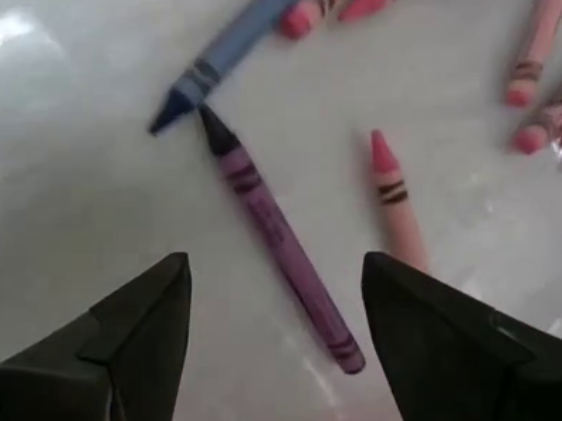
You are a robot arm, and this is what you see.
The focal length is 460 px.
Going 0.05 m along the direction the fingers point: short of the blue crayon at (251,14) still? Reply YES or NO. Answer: NO.
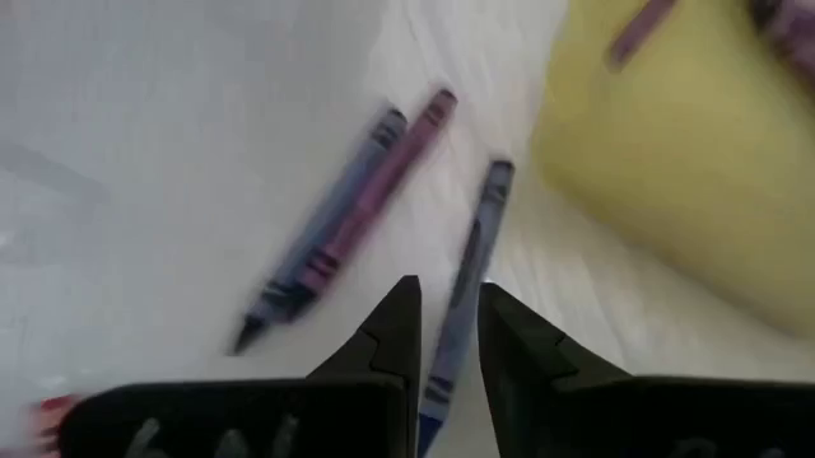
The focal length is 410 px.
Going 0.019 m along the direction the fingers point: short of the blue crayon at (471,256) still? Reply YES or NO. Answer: YES.
